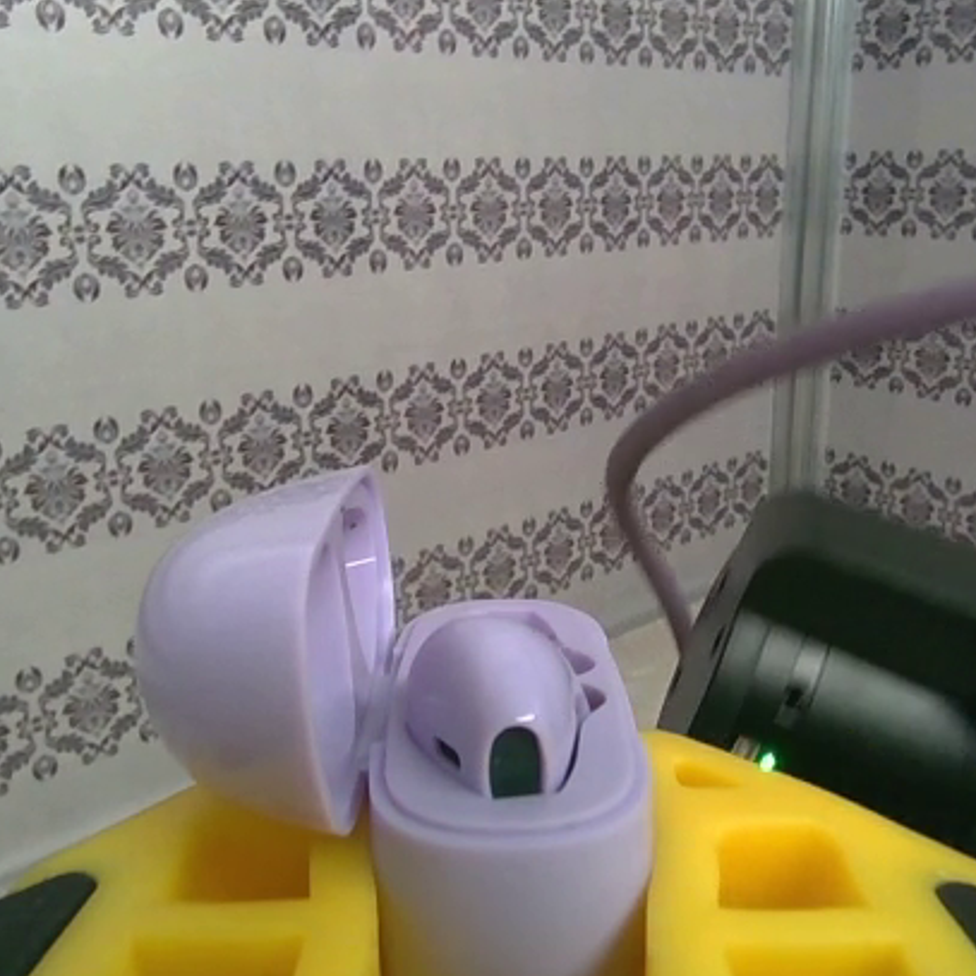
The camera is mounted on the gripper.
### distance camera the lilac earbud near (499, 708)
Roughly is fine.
Around 6 centimetres.

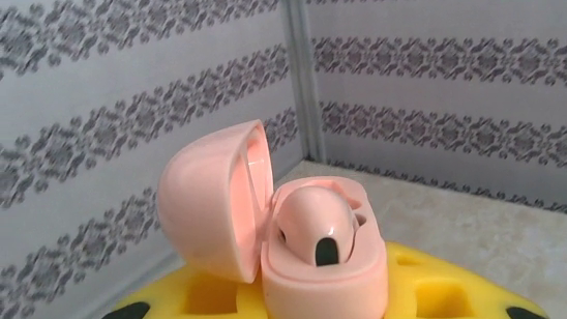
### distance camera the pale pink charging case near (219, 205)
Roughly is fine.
Around 6 centimetres.

